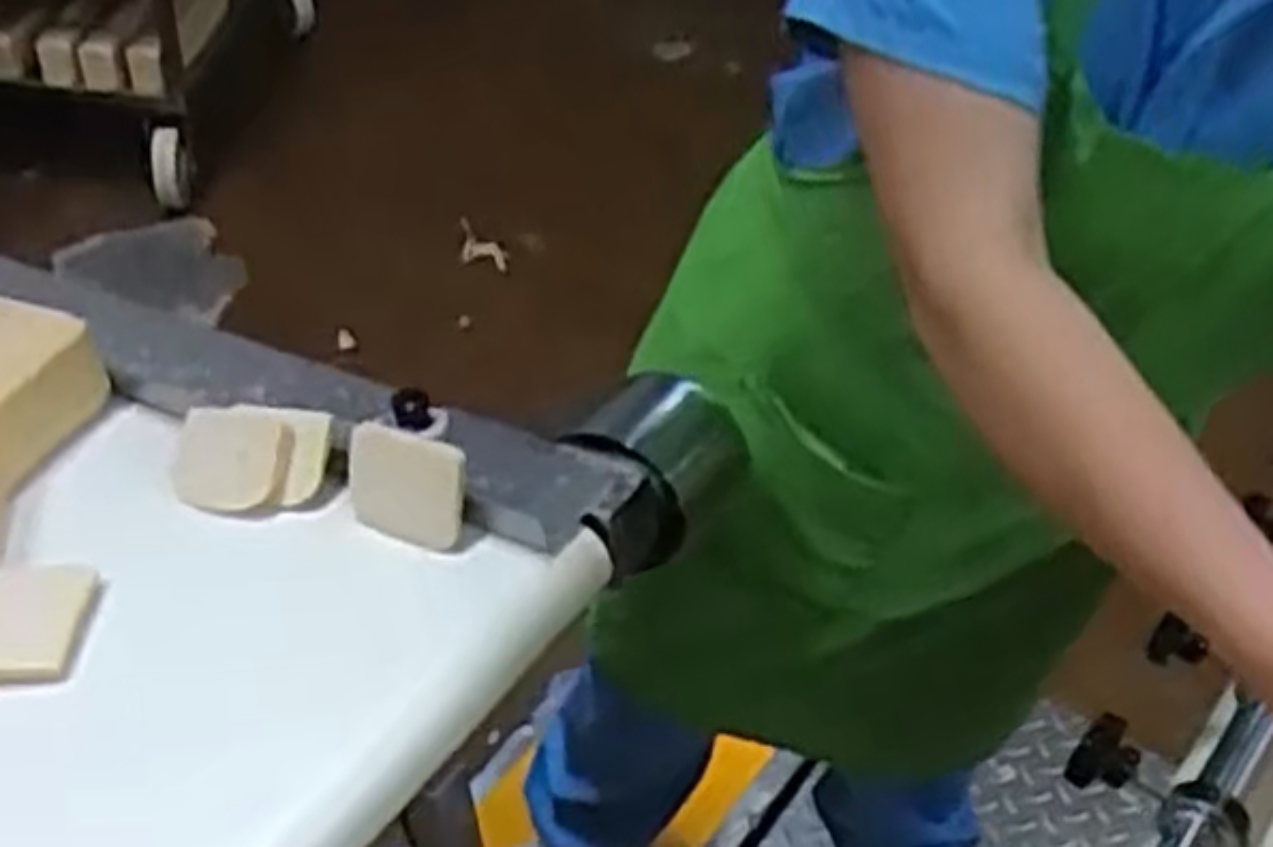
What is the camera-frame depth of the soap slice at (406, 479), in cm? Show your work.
Opposite edges: (408, 430), (408, 543)
Actual span across the line of sight ≈ 6.3 cm
Span in the image = 543 − 430 = 113 px
Focal length ≈ 1480 px
Depth = focal length × actual span / span in the image = 1480 × 6.3 / 113 = 82.5 cm
